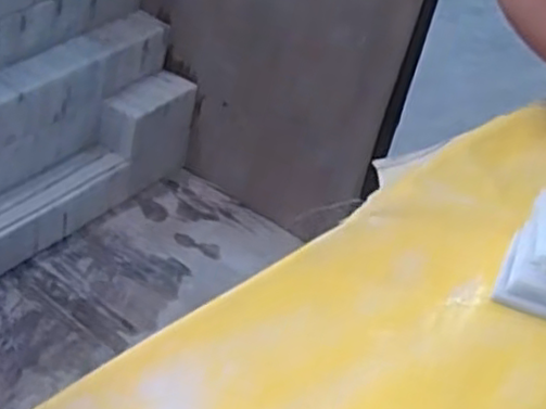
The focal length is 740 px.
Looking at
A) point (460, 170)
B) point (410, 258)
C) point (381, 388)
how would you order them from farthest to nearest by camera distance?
point (460, 170) → point (410, 258) → point (381, 388)

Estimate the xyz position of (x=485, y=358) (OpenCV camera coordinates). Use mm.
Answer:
(182, 138, 711)

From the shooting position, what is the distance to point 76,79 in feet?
5.107

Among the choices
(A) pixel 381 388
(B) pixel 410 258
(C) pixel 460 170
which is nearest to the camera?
(A) pixel 381 388

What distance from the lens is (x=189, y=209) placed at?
1.677m

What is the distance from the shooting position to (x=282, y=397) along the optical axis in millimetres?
660

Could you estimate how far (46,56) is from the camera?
1.559m

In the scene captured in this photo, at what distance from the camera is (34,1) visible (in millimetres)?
1485

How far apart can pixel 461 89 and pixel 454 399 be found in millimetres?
1785

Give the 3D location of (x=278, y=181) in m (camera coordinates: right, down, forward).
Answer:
(0.004, -0.046, 1.579)

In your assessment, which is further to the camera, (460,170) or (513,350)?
(460,170)

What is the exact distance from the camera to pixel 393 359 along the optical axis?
0.704 m

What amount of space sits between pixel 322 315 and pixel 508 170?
32.3 cm

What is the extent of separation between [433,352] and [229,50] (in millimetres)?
1045

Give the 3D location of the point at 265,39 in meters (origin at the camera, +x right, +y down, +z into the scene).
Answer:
(-0.024, -0.333, 1.553)

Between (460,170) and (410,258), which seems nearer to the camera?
(410,258)

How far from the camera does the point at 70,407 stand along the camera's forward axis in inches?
24.33

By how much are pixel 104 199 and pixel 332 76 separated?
1.785 feet

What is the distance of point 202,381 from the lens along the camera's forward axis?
652 mm

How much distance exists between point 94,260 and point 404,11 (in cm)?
75.5

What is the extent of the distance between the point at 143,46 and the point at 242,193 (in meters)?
0.394

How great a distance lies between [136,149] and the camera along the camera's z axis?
1622 millimetres
